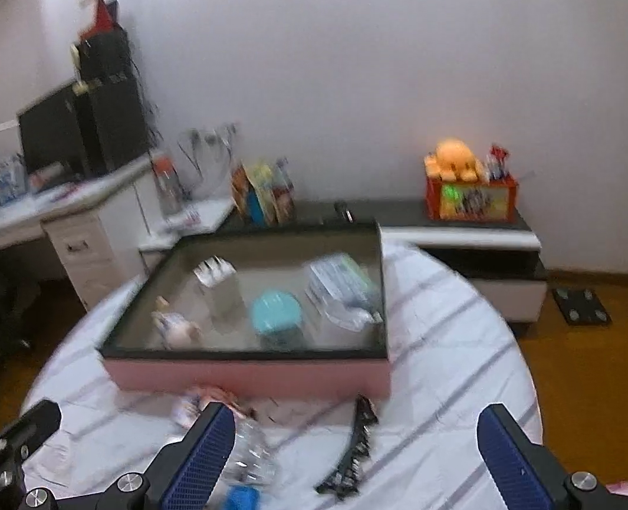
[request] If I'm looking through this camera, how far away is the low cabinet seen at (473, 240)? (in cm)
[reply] 111.8
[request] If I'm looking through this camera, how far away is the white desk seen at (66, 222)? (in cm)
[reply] 109.2
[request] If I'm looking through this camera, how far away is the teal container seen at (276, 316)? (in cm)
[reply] 34.0
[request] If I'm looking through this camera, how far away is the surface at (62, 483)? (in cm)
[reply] 22.4
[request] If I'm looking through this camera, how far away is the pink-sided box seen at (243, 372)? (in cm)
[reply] 28.6
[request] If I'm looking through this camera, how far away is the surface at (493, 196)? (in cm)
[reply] 117.9
